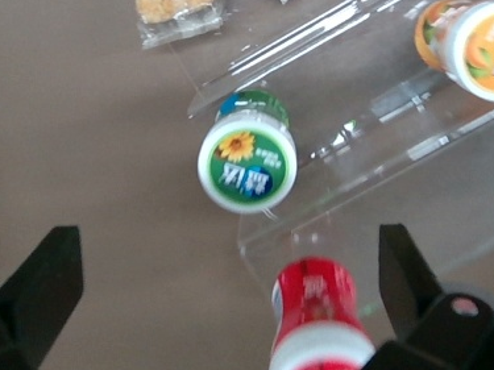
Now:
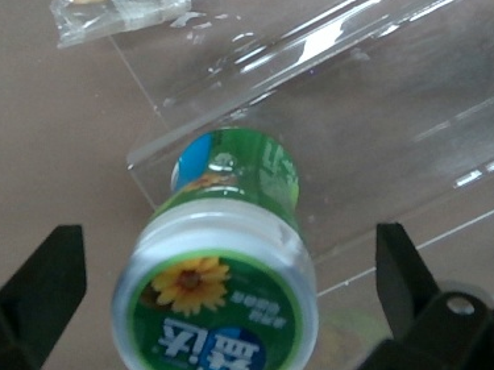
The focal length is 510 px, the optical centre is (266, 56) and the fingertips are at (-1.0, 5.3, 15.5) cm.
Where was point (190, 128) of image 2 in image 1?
[224, 92]
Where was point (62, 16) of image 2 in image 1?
[144, 30]
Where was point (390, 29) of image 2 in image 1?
[340, 31]
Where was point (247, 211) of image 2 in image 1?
[261, 115]
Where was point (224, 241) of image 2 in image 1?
[251, 125]
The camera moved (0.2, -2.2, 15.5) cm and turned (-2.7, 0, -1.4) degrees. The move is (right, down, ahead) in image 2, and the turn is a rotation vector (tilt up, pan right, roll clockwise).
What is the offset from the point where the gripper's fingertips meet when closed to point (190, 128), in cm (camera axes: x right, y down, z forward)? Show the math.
Same point in image 1: (224, 92)
Lens distortion: small
With the camera's turn undone = (224, 92) rotated by (2.7, 0, 1.4) degrees = (224, 67)
Disparity in y = 67 - 128 = -61 px
Pixels from centre = 67 - 56 = 11 px
Depth = (focal length × move down - pixels from centre × move ahead) / disparity = (510 × (-2.2) - 11 × 15.5) / (-61) = (-1122 - 170.5) / (-61) = -1292.5 / (-61) = 21.2 cm
Right of the camera = (x - centre x) × depth / focal length = (190 - 266) × 21.2 / 510 = -3.2 cm
Down from the camera = (y - centre y) × depth / focal length = (128 - 56) × 21.2 / 510 = 3.0 cm
Offset = (right, down, depth) - fingertips = (-3.2, 3.0, 21.2) - (-1.0, 5.3, 15.5) = (-2.2, -2.3, 5.7) cm
Between the fingers? no
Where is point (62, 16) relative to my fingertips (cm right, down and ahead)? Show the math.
Same point in image 1: (144, 30)
Lens distortion: small
With the camera's turn undone = (144, 30) rotated by (2.7, 0, 1.4) degrees = (145, 3)
Disparity in x = 145 - 62 = 83 px
Pixels from centre = 145 - 266 = -121 px
Depth = (focal length × move right - pixels from centre × move ahead) / disparity = (510 × 0.2 - (-121) × 15.5) / 83 = (102 - (-1875.5)) / 83 = 1977.5 / 83 = 23.8 cm
Right of the camera = (x - centre x) × depth / focal length = (62 - 266) × 23.8 / 510 = -9.5 cm
Down from the camera = (y - centre y) × depth / focal length = (16 - 56) × 23.8 / 510 = -1.9 cm
Offset = (right, down, depth) - fingertips = (-9.5, -1.9, 23.8) - (-1.0, 5.3, 15.5) = (-8.5, -7.2, 8.3) cm
Between the fingers? no
